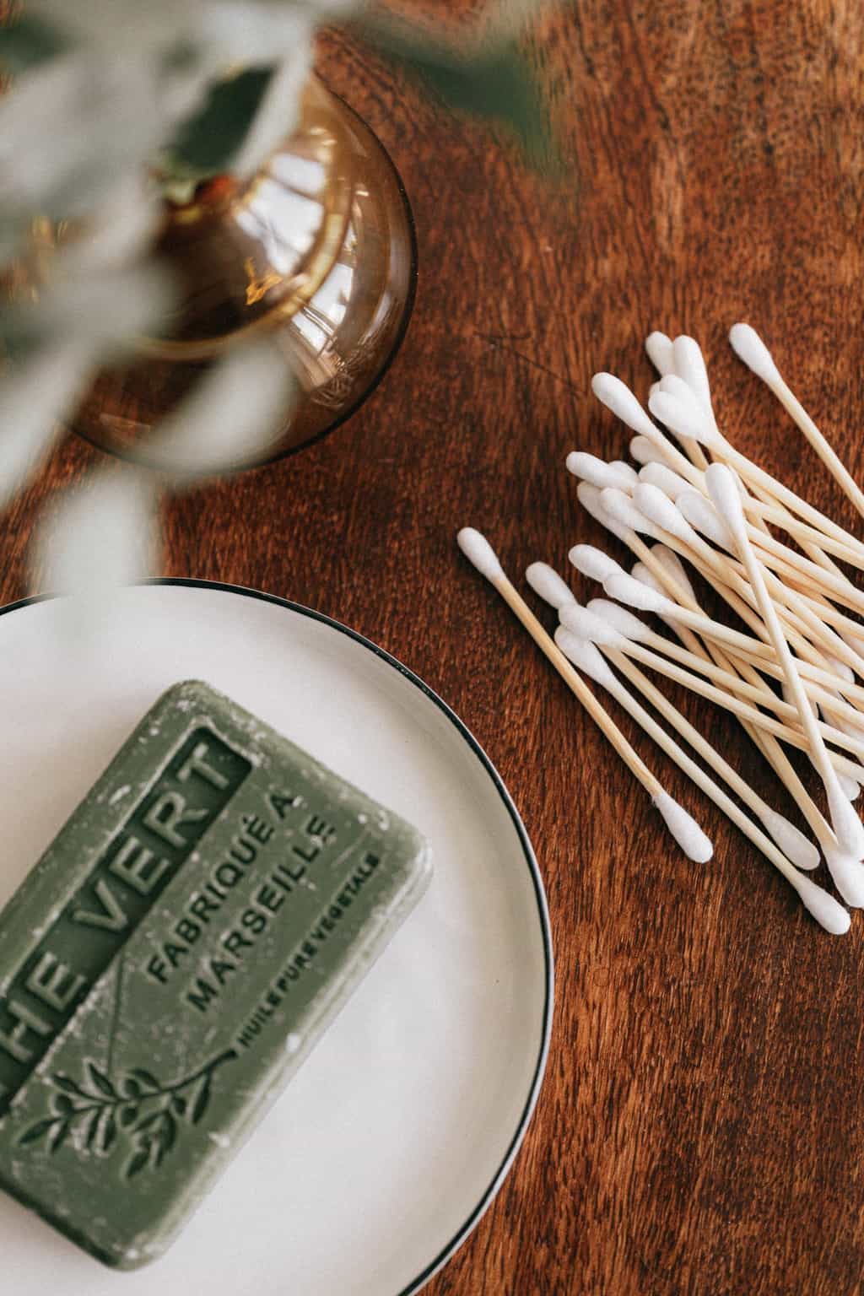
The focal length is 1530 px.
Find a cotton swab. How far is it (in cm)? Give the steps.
Position in the image: (585, 698)
Endpoints: (461, 529), (708, 858)
Apparent size = sqrt((708 - 461)**2 + (858 - 529)**2) = 411 px
True size ~ 7.8 cm
Distance = focal length * true size / apparent size = 1530 * 7.8 / 411 = 29.0 cm
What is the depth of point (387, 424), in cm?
30.1
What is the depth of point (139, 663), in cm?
28.7
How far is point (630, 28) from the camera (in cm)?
30.9
